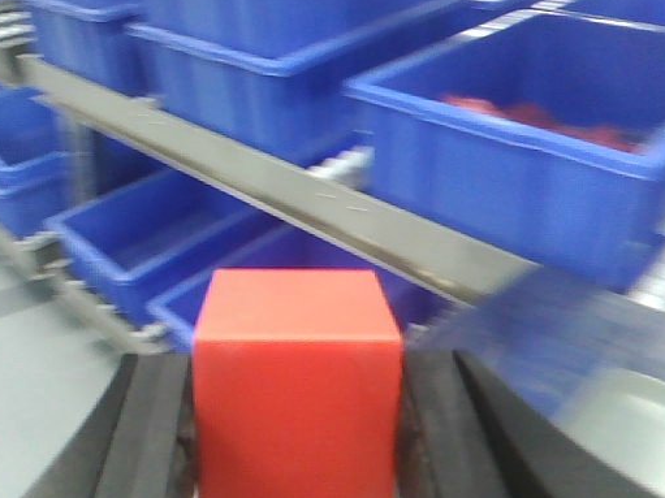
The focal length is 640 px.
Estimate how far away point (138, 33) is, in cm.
104.8
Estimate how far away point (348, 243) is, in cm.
89.9
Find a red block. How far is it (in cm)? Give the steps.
Pixel: (294, 386)
Opposite edges: (193, 392), (400, 392)
Span in the image = 400 - 193 = 207 px
Real span ≈ 3.5 cm
Depth = focal length * real span / span in the image = 640 * 3.5 / 207 = 10.8 cm
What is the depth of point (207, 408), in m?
0.11
